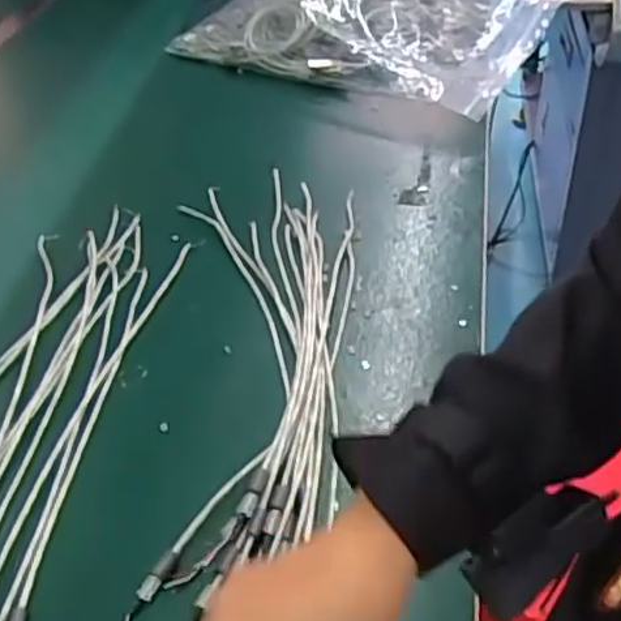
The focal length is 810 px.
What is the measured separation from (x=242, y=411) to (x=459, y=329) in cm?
20.7

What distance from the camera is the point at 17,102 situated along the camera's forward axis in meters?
1.198

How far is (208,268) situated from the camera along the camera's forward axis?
783 millimetres

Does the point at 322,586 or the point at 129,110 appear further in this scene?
the point at 129,110

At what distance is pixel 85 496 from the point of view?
608 millimetres

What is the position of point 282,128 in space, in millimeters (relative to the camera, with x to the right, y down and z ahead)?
(-35, -228, 1003)

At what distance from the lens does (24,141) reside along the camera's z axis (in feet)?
4.077

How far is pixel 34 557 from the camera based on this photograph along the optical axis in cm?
56.7

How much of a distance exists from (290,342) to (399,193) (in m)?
0.248

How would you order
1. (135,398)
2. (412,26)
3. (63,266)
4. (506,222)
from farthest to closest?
(506,222) → (412,26) → (63,266) → (135,398)

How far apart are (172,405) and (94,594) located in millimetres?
166

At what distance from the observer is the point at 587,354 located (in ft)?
1.336

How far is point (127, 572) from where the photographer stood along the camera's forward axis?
563 mm

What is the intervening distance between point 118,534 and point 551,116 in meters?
1.489

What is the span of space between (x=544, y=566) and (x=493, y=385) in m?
0.086

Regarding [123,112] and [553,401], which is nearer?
[553,401]

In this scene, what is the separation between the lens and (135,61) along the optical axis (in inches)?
44.56

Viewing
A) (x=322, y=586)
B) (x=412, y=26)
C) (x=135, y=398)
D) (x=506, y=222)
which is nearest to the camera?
(x=322, y=586)

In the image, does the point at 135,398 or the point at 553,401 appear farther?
the point at 135,398

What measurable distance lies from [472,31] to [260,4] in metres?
0.305

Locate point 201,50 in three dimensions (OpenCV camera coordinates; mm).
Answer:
(-152, -362, 1115)

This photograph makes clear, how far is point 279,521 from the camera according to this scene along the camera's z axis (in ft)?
1.861

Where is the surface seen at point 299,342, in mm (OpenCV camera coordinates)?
(-10, 28, 705)
